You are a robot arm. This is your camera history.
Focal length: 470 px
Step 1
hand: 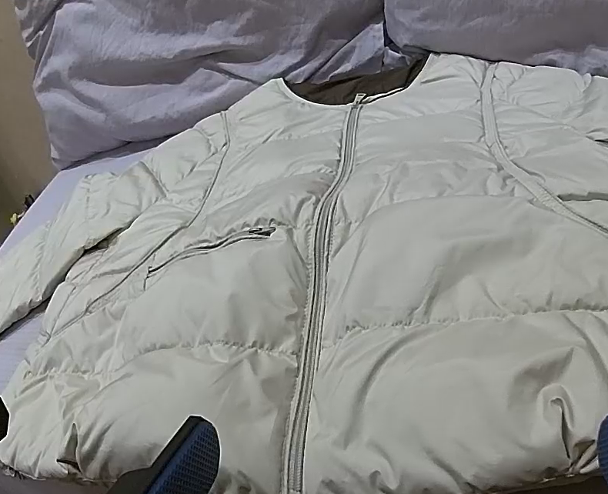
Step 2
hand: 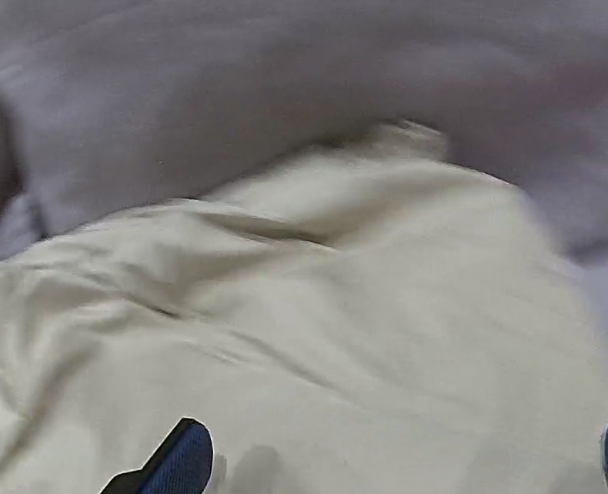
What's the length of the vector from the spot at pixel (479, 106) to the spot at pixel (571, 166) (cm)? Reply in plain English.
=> They're about 6.1 centimeters apart.
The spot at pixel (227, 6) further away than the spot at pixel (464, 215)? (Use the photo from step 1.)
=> Yes.
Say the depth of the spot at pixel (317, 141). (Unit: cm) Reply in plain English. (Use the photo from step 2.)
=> 20.4 centimeters from the camera.
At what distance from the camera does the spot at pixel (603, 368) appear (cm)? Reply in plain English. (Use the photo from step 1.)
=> Depth: 18.2 centimeters.
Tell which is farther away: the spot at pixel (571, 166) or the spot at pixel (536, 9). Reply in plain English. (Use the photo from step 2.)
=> That's the spot at pixel (571, 166).
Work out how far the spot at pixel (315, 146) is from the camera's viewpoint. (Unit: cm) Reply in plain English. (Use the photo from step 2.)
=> Maybe 20.6 centimeters.
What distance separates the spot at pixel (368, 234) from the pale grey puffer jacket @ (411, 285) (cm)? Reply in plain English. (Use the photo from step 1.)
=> My estimate is 5.6 centimeters.
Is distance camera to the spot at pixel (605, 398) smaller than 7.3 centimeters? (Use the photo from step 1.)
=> No.
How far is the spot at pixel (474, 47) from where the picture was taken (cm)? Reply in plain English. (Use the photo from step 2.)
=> 17.3 centimeters from the camera.
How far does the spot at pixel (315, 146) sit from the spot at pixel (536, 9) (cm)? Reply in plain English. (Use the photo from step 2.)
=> Roughly 11.2 centimeters.
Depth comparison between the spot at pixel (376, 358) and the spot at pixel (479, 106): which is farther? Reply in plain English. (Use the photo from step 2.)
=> That would be the spot at pixel (479, 106).
